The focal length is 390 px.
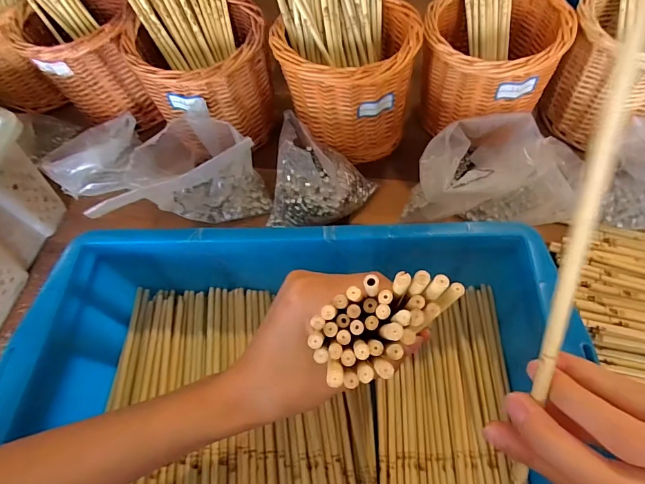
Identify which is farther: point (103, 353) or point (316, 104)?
point (316, 104)

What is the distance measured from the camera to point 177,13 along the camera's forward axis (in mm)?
515

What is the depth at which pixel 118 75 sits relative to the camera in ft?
1.814

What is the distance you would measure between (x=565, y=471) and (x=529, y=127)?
1.285 ft

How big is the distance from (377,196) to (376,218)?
3.6cm

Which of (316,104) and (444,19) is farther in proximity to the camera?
(444,19)

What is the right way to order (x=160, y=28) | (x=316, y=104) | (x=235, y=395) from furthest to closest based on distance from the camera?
1. (x=160, y=28)
2. (x=316, y=104)
3. (x=235, y=395)

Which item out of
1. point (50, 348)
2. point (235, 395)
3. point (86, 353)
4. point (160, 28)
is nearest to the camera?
point (235, 395)

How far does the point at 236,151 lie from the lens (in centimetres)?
44.7

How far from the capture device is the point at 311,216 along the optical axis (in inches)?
18.30

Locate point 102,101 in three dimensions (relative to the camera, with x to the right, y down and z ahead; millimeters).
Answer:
(-309, -199, 575)

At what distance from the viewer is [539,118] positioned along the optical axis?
56.3 centimetres

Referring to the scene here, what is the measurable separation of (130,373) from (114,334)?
1.54 inches

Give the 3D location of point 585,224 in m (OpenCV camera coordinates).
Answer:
(0.093, -0.006, 0.133)

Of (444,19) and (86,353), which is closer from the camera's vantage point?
(86,353)

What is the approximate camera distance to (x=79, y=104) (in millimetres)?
585

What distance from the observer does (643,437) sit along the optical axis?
0.154 meters

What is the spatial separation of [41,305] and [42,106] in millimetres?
502

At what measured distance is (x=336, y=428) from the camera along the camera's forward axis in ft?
1.147

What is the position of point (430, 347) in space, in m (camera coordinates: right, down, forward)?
(0.106, 0.103, 0.377)

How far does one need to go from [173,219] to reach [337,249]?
319mm

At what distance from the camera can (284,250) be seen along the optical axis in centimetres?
34.3

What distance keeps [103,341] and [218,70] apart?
0.306 metres
